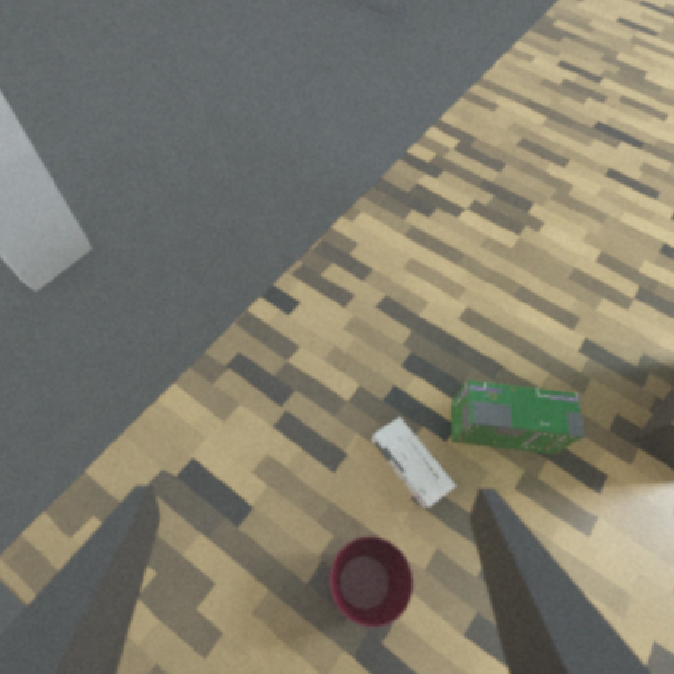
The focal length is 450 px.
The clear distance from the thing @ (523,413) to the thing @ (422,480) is 0.025 meters.
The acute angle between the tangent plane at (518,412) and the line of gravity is 90°.
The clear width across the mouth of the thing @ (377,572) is 0.049 meters.
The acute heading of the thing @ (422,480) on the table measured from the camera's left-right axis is 54°.
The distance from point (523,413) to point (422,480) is 0.086 meters.
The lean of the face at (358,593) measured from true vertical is 90°.
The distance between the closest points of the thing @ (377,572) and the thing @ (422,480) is 0.045 meters.
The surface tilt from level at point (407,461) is 1°.
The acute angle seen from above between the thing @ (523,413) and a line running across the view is 5°.
